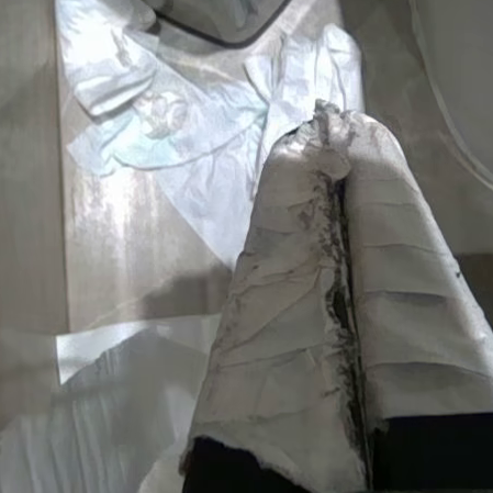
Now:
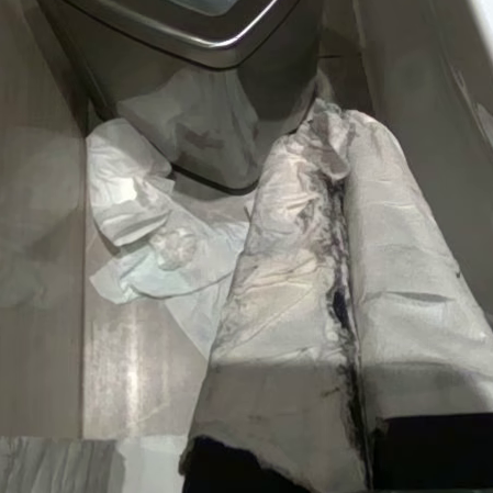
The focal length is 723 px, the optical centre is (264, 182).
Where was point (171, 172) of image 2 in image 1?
[155, 23]
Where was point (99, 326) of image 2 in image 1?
[80, 200]
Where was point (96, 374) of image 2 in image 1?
[79, 253]
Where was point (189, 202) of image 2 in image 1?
[177, 57]
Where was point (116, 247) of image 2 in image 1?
[95, 115]
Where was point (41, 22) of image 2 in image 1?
out of view
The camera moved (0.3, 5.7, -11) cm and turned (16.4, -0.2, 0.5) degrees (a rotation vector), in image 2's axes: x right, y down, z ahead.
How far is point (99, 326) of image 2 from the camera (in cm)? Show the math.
In image 1: (80, 200)
Lens distortion: small
Corrected for the turn = (80, 200) rotated by (-16.4, 0.2, -0.5) degrees = (75, 416)
Parallax in y = 416 - 326 = 90 px
Pixels from centre = 416 - 182 = 234 px
Depth = (focal length * move down - pixels from centre * move ahead) / parallax = (723 * 5.7 - 234 * (-11)) / 90 = (4121.1 - (-2574)) / 90 = 6695.1 / 90 = 74.4 cm
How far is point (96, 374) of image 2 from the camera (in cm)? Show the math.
In image 1: (79, 253)
Lens distortion: small
Corrected for the turn = (79, 253) rotated by (-16.4, 0.2, -0.5) degrees = (70, 476)
Parallax in y = 476 - 374 = 102 px
Pixels from centre = 476 - 182 = 294 px
Depth = (focal length * move down - pixels from centre * move ahead) / parallax = (723 * 5.7 - 294 * (-11)) / 102 = (4121.1 - (-3234)) / 102 = 7355.1 / 102 = 72.1 cm
